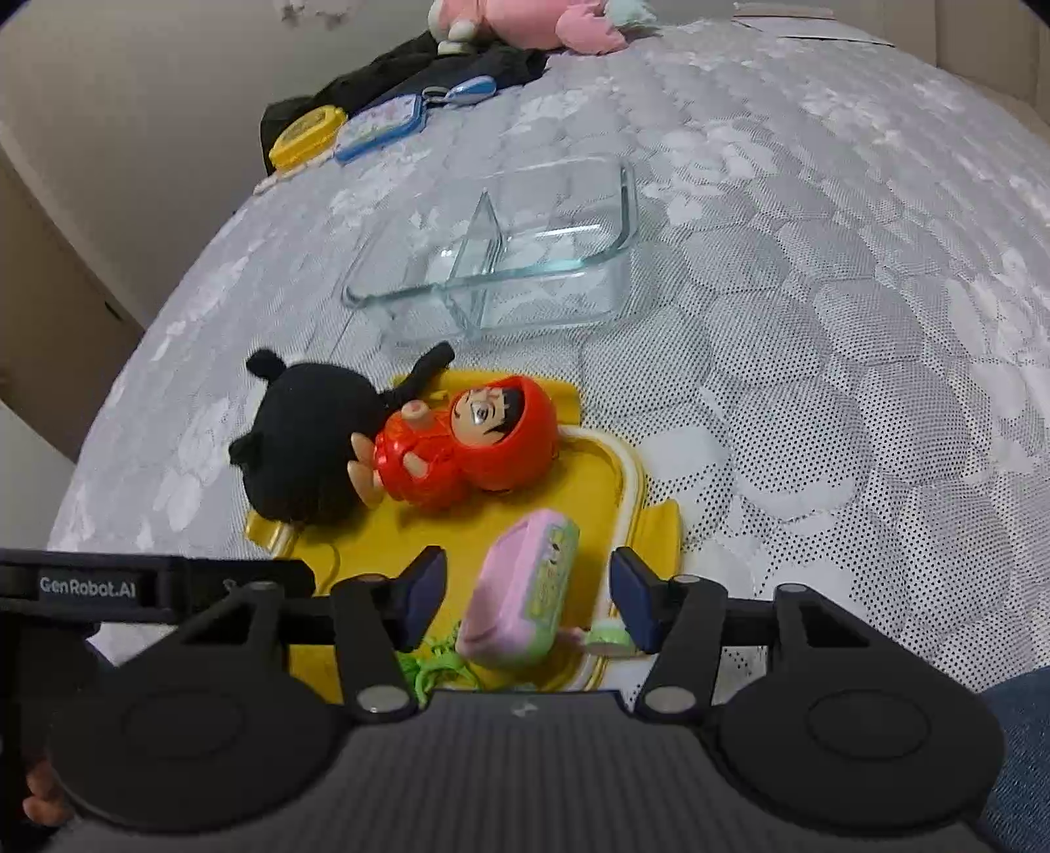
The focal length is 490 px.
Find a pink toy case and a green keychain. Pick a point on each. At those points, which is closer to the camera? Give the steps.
Pink toy case: at (525, 590), depth: about 15.3 cm
Green keychain: at (432, 663), depth: about 18.3 cm
Depths: 15.3 < 18.3
Closer to the camera: pink toy case
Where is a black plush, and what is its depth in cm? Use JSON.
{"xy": [308, 447], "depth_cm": 21.2}
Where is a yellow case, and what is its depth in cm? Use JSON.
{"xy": [308, 132], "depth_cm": 68.4}
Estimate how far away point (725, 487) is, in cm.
20.3
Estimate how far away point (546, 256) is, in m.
0.340
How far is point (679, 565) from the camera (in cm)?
19.2
